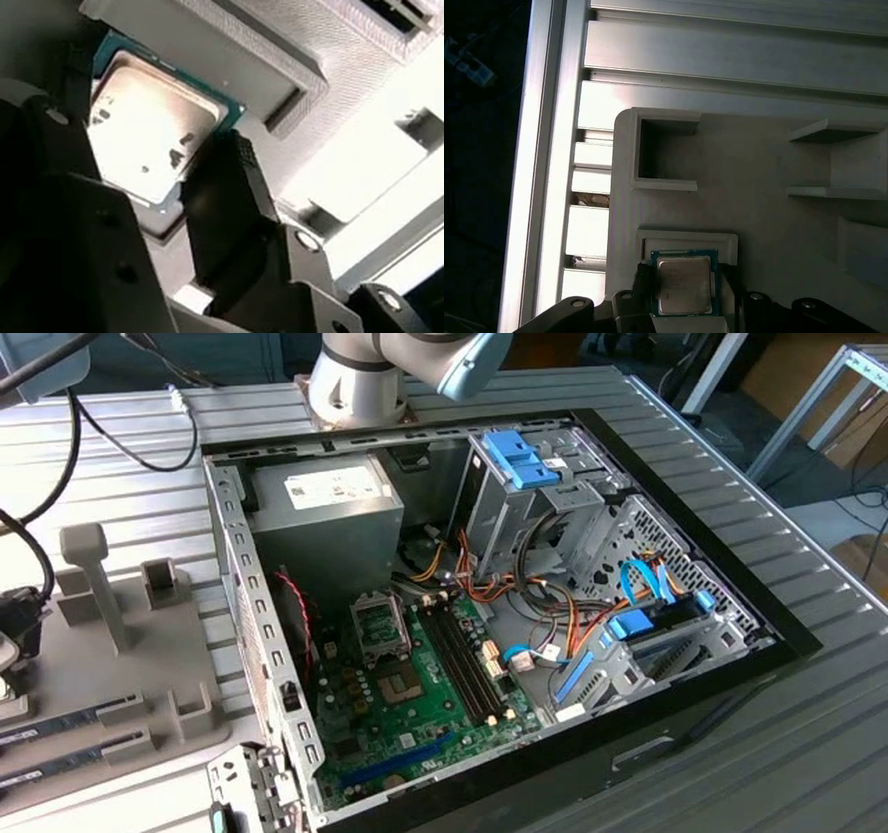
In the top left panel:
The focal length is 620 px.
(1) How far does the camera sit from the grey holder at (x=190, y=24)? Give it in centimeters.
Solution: 13.9 centimeters
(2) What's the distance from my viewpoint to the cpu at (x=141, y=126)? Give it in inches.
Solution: 5.8 inches
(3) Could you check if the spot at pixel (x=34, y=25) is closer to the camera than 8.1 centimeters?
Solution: No
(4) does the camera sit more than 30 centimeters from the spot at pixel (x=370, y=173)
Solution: No
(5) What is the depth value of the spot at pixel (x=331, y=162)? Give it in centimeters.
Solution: 18.5 centimeters
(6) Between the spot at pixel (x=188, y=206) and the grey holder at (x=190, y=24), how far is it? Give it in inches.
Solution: 1.8 inches
